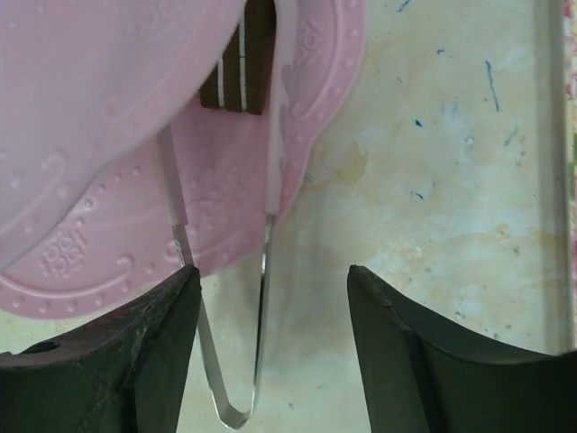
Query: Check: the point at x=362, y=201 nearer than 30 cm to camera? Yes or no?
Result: yes
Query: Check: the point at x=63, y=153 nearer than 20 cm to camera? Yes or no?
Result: yes
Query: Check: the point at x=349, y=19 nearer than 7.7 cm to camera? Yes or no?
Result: no
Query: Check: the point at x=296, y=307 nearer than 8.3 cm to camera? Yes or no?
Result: no
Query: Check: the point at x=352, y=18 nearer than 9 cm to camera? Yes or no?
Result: no
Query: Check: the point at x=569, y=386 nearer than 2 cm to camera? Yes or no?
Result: no
